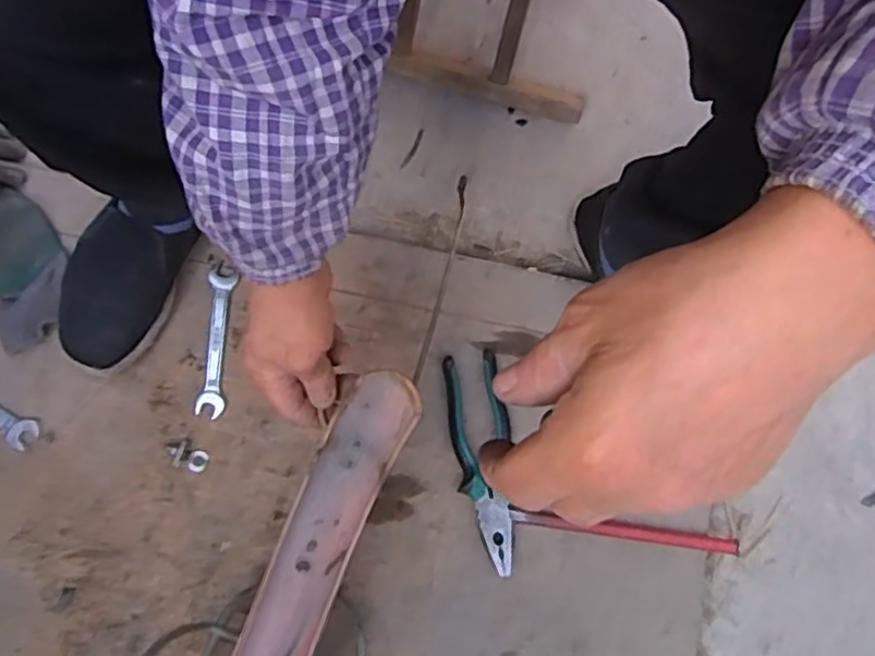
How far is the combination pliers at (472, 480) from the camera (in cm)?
65.9
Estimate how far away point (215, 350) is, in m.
0.690
